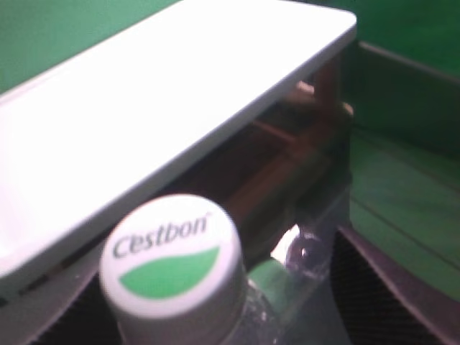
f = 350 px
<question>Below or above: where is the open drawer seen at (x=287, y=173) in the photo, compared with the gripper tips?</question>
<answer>above</answer>
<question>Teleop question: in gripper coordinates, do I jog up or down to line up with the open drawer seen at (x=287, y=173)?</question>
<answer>down</answer>
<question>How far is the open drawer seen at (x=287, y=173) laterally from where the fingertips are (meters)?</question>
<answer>0.051 m to the right</answer>
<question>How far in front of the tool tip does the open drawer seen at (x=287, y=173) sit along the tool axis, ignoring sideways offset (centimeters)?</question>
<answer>20.4 cm</answer>
